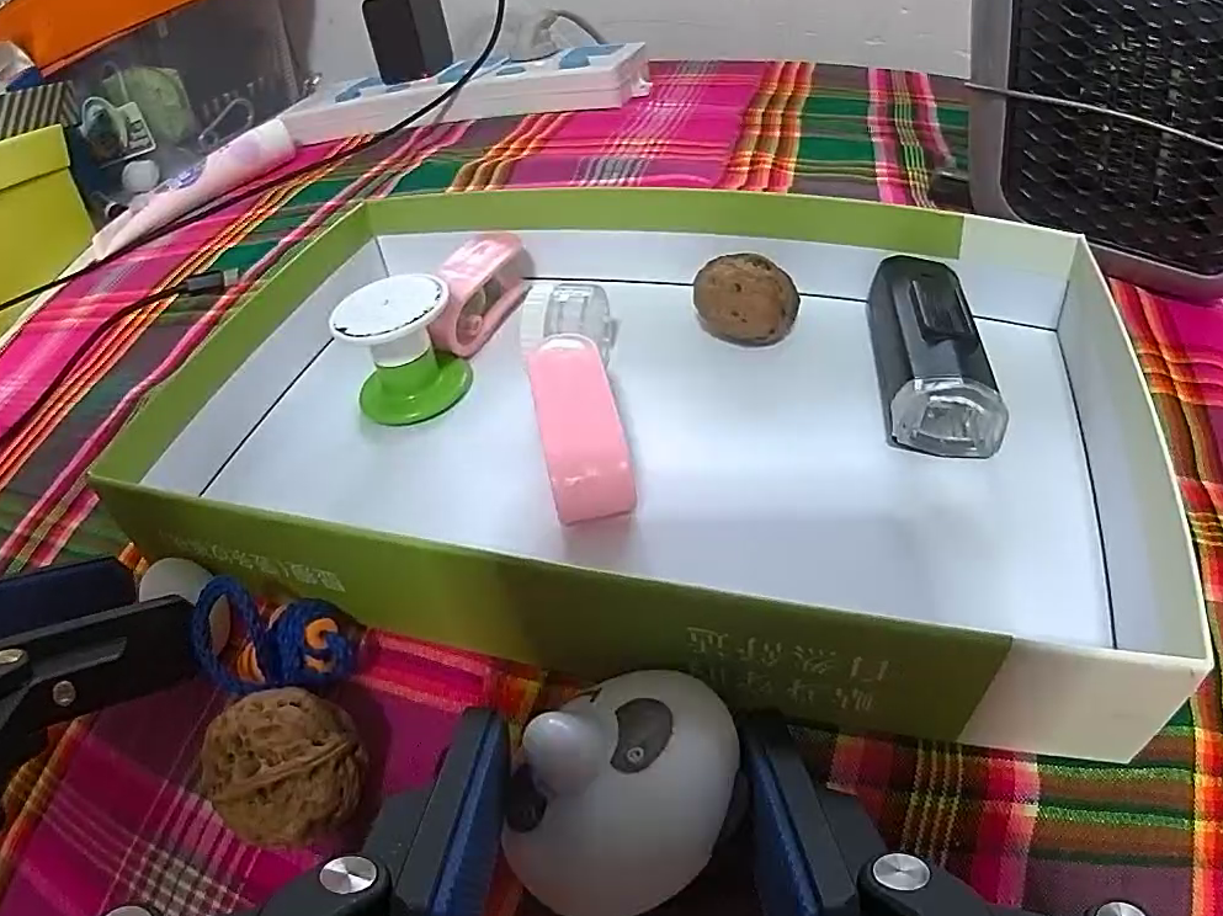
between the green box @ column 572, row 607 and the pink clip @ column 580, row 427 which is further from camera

Farther: the pink clip

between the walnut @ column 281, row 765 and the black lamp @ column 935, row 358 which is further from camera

Farther: the black lamp

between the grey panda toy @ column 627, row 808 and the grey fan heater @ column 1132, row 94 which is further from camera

Farther: the grey fan heater

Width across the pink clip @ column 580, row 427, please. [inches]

0.7 inches, roughly.

